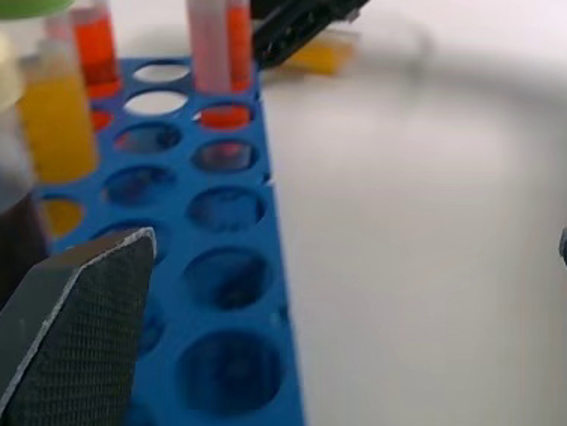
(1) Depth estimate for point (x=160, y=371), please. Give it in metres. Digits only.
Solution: 0.155
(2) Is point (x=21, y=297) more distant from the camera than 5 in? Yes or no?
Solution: no
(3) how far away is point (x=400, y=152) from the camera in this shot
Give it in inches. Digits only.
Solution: 13.0
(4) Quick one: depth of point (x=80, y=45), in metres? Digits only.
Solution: 0.269
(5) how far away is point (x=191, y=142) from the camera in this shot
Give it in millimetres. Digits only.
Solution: 250
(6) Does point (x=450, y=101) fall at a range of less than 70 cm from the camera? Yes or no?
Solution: yes
